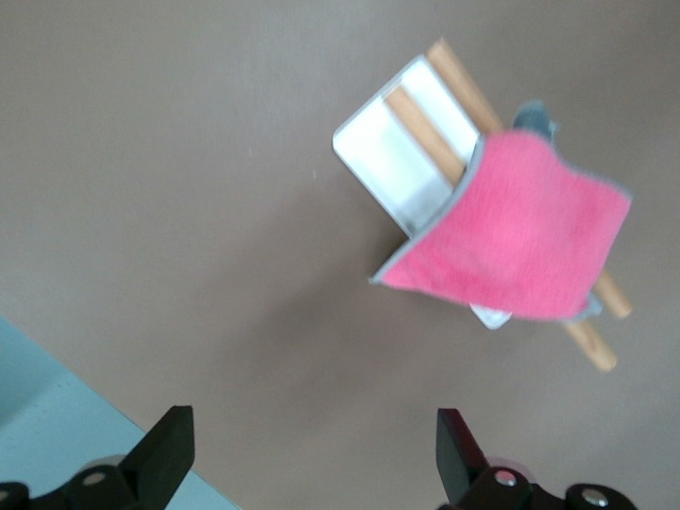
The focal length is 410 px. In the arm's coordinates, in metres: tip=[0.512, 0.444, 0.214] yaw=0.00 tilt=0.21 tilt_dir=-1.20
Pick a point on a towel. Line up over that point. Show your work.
Towel: pixel (510, 239)
Where the gripper would land: (313, 263)
Offset right in the image ~ 0.114 m
Offset up in the image ~ 0.049 m
Image right, in the arm's axes = (cos(yaw), sin(yaw)) = (cos(0.00), sin(0.00)) = (1.000, 0.000)
Image up, in the arm's axes = (-sin(yaw), cos(yaw)) = (0.000, 1.000)
Move = offset right * image right + offset up * image up = 0.114 * (1.000, 0.000) + 0.049 * (0.000, 1.000) = (0.114, 0.049) m
Target = tip + move = (0.512, 0.444) + (0.114, 0.049) = (0.626, 0.493) m
Length of the move = sqrt(0.114**2 + 0.049**2) = 0.124 m
Lined up before the move (within 0.02 m)? 0.124 >= 0.02, so no
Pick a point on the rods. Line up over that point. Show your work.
Rods: pixel (451, 69)
Where the gripper would land: (313, 263)
Offset right in the image ~ 0.087 m
Offset up in the image ~ 0.146 m
Image right, in the arm's axes = (cos(yaw), sin(yaw)) = (cos(0.00), sin(0.00)) = (1.000, 0.000)
Image up, in the arm's axes = (-sin(yaw), cos(yaw)) = (0.000, 1.000)
Move = offset right * image right + offset up * image up = 0.087 * (1.000, 0.000) + 0.146 * (0.000, 1.000) = (0.087, 0.146) m
Target = tip + move = (0.512, 0.444) + (0.087, 0.146) = (0.599, 0.590) m
Length of the move = sqrt(0.087**2 + 0.146**2) = 0.170 m
Lined up before the move (within 0.02 m)? 0.170 >= 0.02, so no
